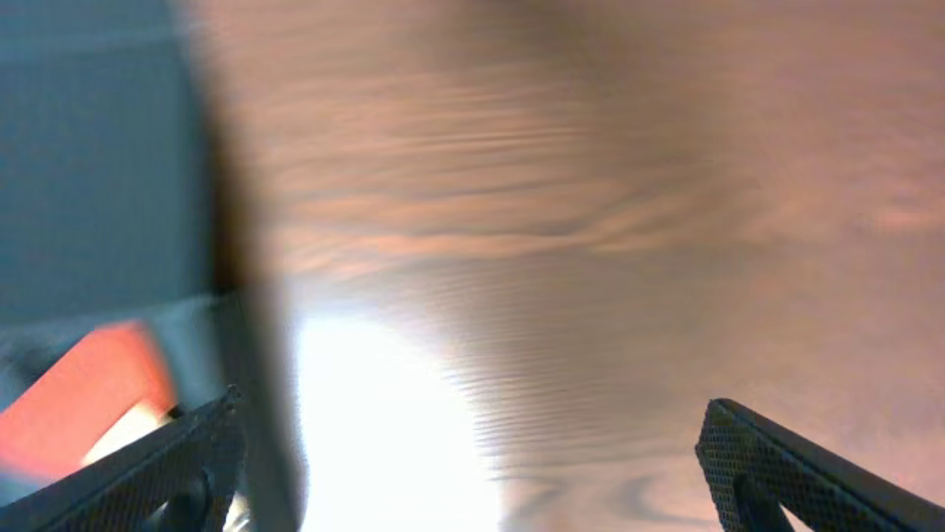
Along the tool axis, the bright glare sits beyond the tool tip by 19.7 cm.
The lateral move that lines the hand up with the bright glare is 6.1 cm to the left.
